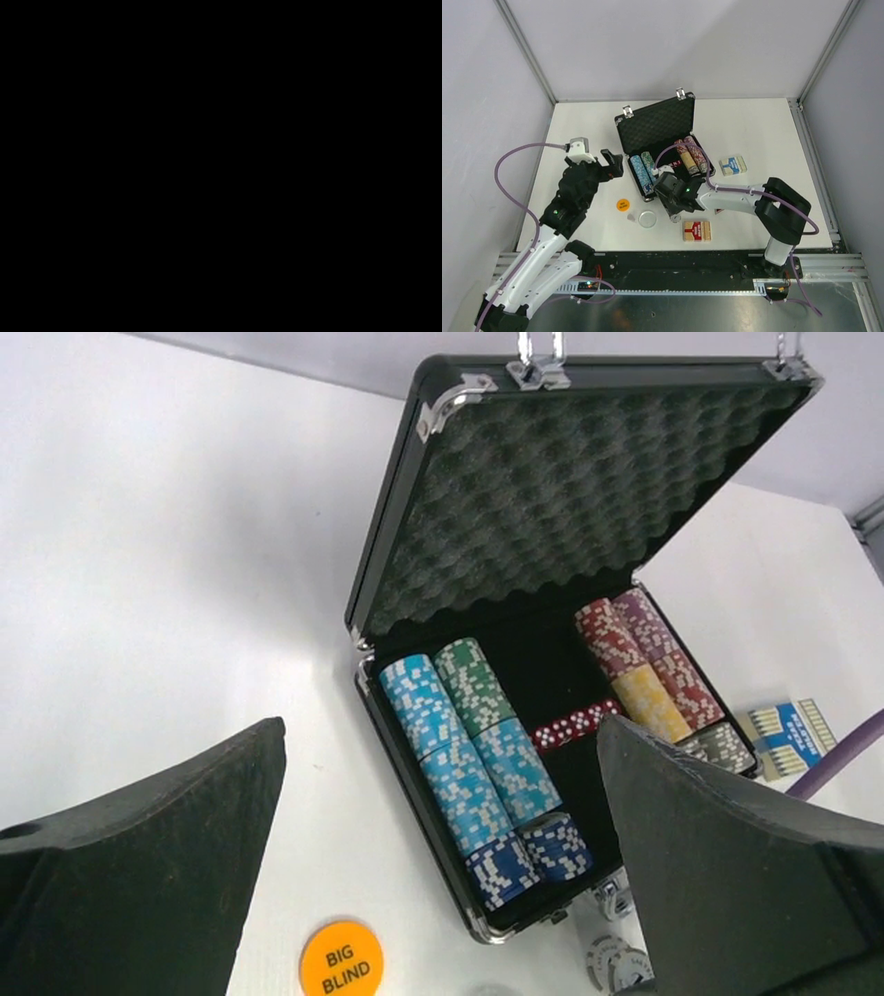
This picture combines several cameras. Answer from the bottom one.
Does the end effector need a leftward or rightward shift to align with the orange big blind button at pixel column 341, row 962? Left
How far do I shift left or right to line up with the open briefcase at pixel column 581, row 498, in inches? 3.7 in right
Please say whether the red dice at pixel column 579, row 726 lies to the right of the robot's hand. Yes
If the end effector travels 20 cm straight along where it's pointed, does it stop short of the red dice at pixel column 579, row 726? No
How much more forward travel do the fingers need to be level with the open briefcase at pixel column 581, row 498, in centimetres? 23.6 cm
